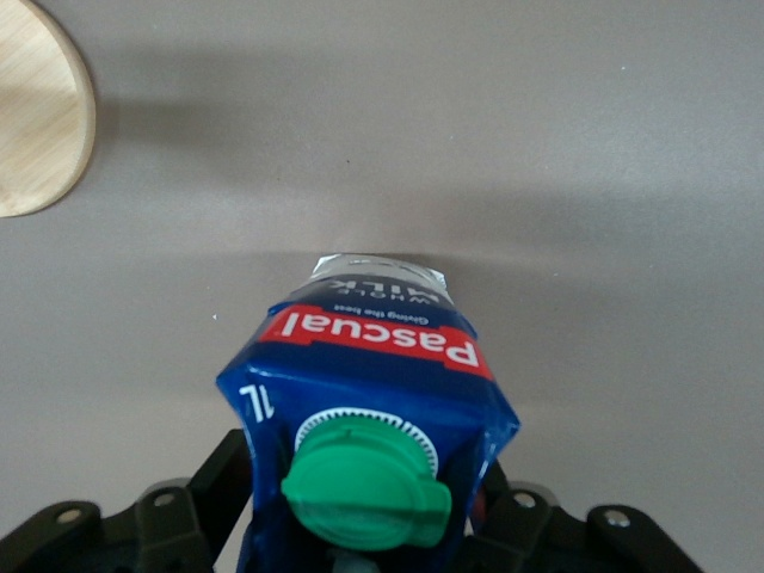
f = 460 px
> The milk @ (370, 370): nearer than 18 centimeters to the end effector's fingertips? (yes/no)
Yes
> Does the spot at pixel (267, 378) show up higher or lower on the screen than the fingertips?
Higher
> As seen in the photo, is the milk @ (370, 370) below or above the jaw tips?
Above
